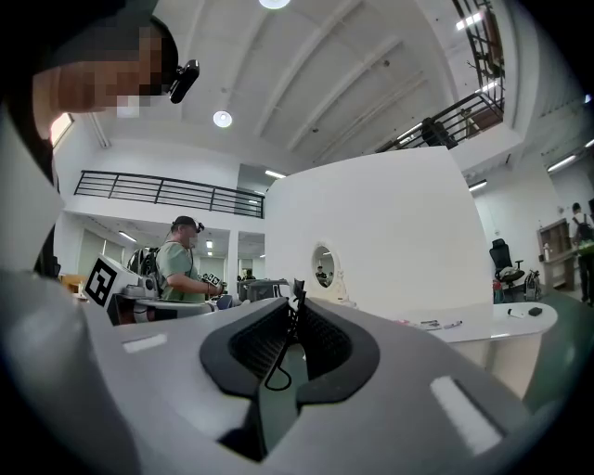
What's the depth of the spot at (259,162) in this frame? In cm, please. No need to be exact. Write numbers in words.
four hundred sixty-five centimetres

How far does the camera sit from the spot at (354,134)? In cm, please. No need to be exact. Write numbers in words.
four hundred forty-eight centimetres

Between the spot at (408,235) and the spot at (233,218), which is nearer the lens?
the spot at (408,235)

Assess if the spot at (402,172) is at a larger distance from the camera than the spot at (334,259).
nope

Kindly provide the distance between the spot at (408,235) and the spot at (268,154). In cm, please. No need to be exact. Write numbers in words.
five hundred thirty-six centimetres

I want to know how far the spot at (402,172) is from the spot at (334,259). In cm, please. No need to be exact. Write numbers in words.
one hundred twenty-one centimetres

